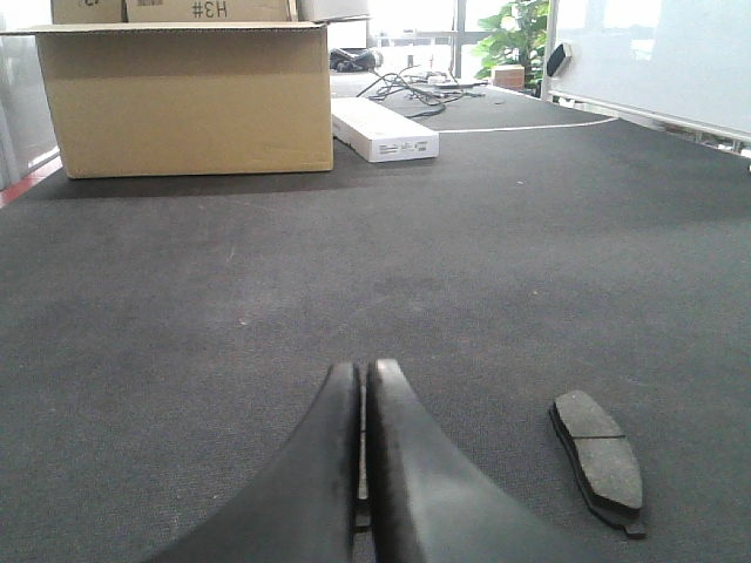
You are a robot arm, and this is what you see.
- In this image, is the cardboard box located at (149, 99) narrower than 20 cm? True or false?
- false
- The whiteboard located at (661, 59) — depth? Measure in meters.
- It's roughly 1.370 m from the lens.
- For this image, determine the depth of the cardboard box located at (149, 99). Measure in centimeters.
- Its depth is about 96.7 cm.
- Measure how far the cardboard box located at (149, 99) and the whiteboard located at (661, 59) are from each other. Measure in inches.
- Around 45.1 in, point to point.
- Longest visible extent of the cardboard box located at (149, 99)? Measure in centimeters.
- Roughly 45.6 cm.
